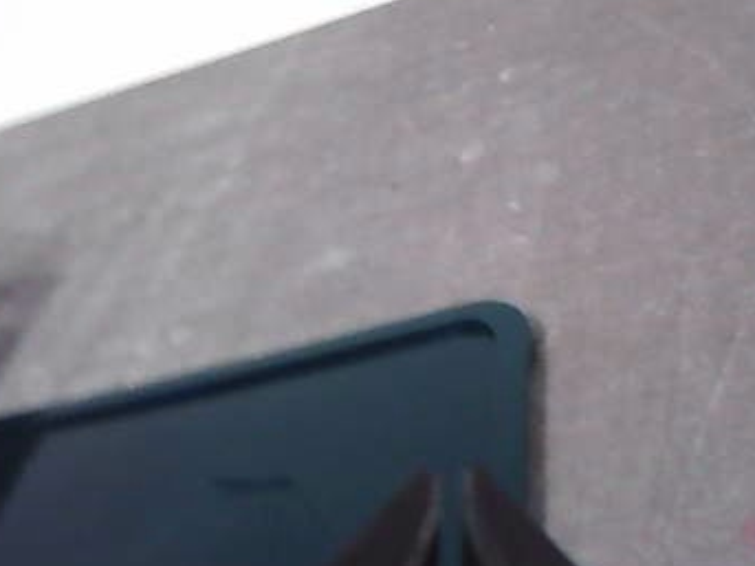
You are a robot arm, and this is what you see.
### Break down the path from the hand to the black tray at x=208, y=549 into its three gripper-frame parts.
Move 75 mm left, 126 mm down and 154 mm forward.

